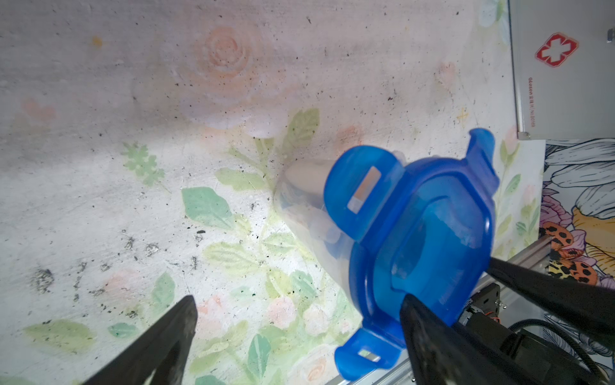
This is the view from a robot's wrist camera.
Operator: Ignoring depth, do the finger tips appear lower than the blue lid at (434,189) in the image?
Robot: Yes.
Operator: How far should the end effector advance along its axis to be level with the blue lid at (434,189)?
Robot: 0.023 meters.
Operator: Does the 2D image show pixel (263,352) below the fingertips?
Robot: Yes.
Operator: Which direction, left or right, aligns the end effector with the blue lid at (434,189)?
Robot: Right.
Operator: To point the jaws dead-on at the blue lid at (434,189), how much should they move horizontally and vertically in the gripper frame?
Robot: Right by 0.060 meters and up by 0.044 meters.
